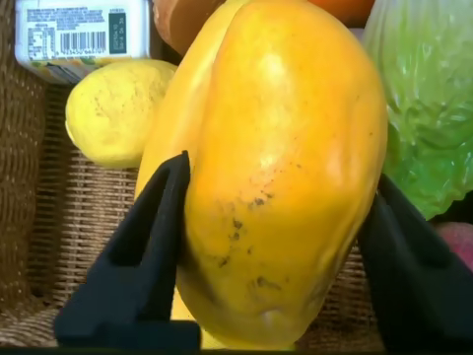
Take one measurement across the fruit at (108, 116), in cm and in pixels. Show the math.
Physical size ≈ 5.9 cm
Endpoints: (92, 159), (131, 60)
Size in the image = √((131 − 92)² + (159 − 60)²) = 106 px
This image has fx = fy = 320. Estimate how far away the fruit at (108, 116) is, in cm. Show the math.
Distance from the camera = focal length × physical size ÷ size in the image = 320 × 5.9 ÷ 106 = 17.8 cm
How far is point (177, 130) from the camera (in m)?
0.137
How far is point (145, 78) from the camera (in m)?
0.172
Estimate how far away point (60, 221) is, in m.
0.225
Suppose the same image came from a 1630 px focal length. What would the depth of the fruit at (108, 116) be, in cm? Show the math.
Distance from the camera = focal length × physical size ÷ size in the image = 1630 × 5.9 ÷ 106 = 90.7 cm
